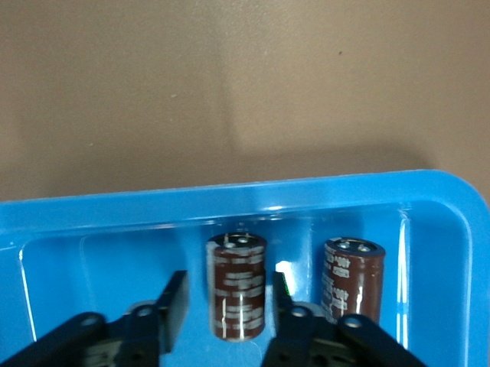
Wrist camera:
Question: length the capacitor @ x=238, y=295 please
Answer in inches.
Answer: 2.1 inches

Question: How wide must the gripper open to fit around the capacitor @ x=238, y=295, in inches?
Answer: 1.1 inches

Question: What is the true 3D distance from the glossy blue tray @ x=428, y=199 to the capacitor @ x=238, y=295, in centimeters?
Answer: 9.8 centimeters

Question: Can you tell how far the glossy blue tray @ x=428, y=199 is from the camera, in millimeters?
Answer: 134 millimeters

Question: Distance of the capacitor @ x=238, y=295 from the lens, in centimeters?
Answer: 14.0 centimeters

